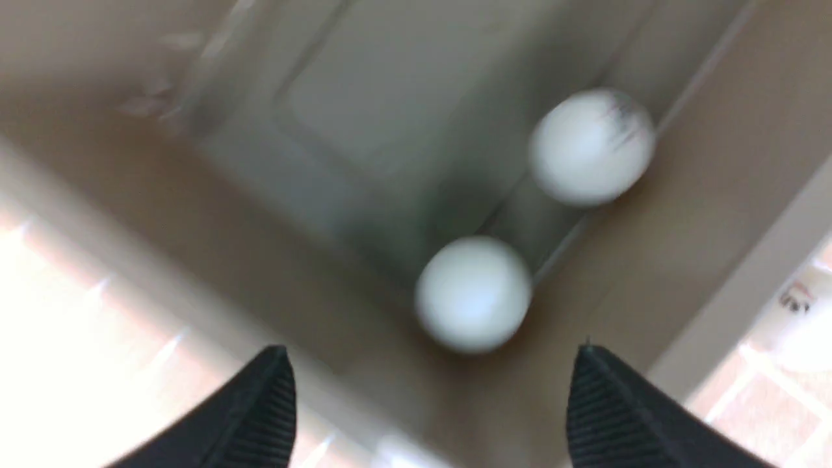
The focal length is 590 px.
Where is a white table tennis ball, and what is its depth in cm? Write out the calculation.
Position in the image: (475, 280)
Endpoints: (447, 346), (499, 241)
Span in the image = √((499 − 447)² + (346 − 241)²) = 117 px
True span ≈ 4.5 cm
Depth = focal length × true span ÷ span in the image = 590 × 4.5 ÷ 117 = 22.7 cm
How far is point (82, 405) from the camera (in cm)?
25.2
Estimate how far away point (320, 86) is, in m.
0.24
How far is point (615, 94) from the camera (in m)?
0.24
